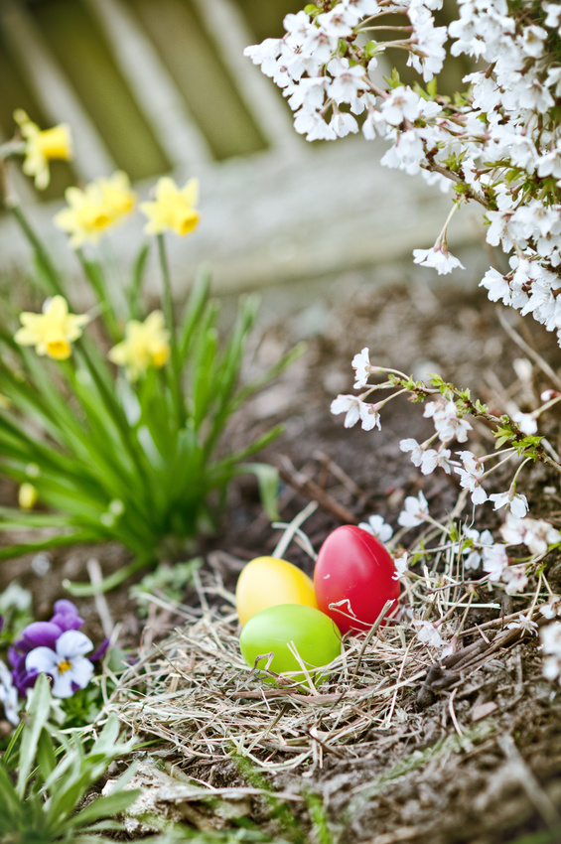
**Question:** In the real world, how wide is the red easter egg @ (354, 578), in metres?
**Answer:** ~0.042 m

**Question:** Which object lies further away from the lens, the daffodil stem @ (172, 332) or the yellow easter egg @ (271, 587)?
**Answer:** The daffodil stem

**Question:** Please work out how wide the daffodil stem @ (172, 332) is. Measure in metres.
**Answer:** ~0.004 m

